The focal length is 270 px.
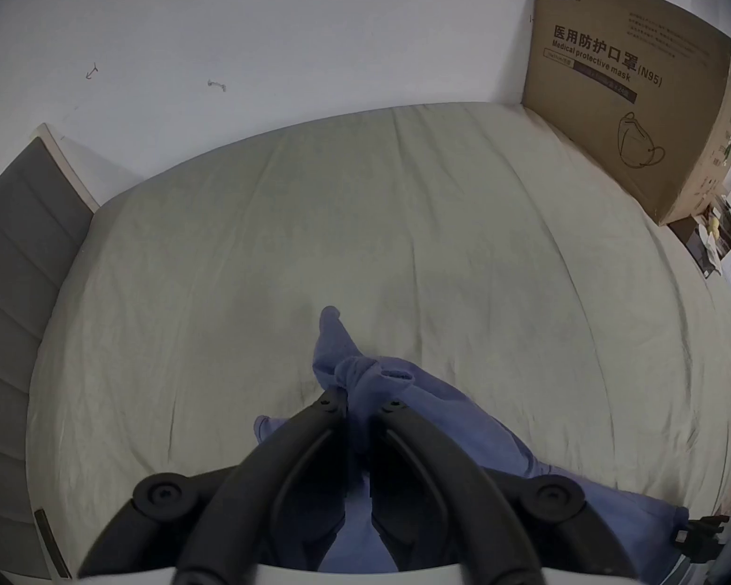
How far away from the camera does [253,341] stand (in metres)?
0.286

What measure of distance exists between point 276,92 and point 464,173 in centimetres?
52.2

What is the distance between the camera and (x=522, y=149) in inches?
18.27

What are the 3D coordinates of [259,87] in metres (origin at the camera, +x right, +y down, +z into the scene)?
(-0.270, -0.517, 0.509)

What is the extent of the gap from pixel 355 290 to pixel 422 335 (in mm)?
93

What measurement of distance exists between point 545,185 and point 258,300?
20.18 inches

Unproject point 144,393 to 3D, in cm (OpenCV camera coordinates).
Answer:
(-28.3, 13.7, 25.2)

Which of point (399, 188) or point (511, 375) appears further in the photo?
point (399, 188)

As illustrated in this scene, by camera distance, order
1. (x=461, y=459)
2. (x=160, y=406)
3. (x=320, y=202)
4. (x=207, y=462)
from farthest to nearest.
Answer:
1. (x=320, y=202)
2. (x=160, y=406)
3. (x=207, y=462)
4. (x=461, y=459)

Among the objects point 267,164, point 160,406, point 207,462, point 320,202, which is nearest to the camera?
point 207,462

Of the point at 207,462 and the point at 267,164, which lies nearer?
the point at 207,462

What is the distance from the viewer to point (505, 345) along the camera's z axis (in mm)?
259

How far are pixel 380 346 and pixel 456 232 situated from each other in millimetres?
190

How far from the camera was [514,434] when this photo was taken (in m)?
0.209

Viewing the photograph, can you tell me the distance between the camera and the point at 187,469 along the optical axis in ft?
0.678

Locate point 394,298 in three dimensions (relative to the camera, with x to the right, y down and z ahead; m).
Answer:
(0.032, 0.007, 0.302)

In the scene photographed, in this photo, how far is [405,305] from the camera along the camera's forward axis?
295 millimetres

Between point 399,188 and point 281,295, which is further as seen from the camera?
point 399,188

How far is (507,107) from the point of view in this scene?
0.607 m

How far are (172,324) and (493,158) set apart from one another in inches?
24.36

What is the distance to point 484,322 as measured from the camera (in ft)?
0.903

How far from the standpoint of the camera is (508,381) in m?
0.239

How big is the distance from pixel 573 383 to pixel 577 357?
32 mm
